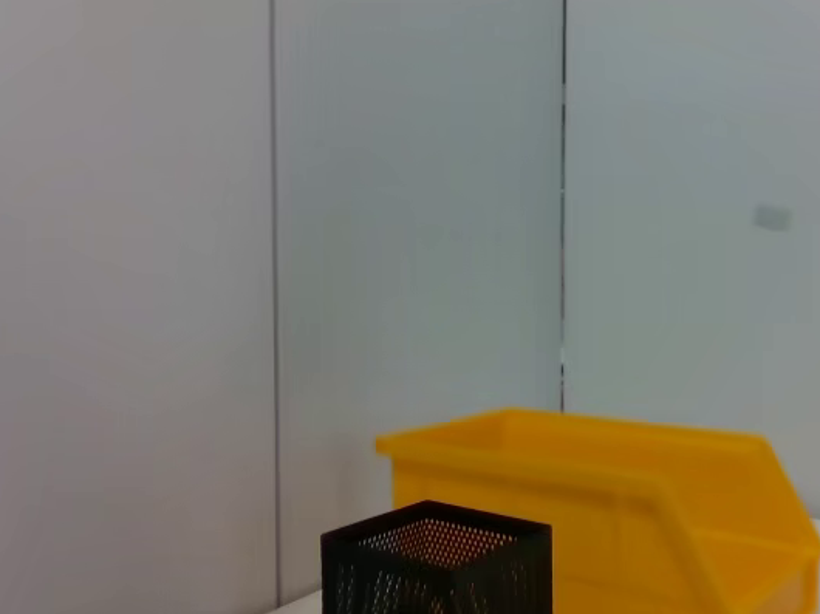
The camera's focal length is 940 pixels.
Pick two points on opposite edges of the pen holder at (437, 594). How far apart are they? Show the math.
Real size ~ 9.7 cm
Edges: (322, 585), (551, 585)
Apparent size = 551 - 322 = 229 px
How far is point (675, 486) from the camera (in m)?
0.58
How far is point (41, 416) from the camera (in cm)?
48.9
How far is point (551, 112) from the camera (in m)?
0.92
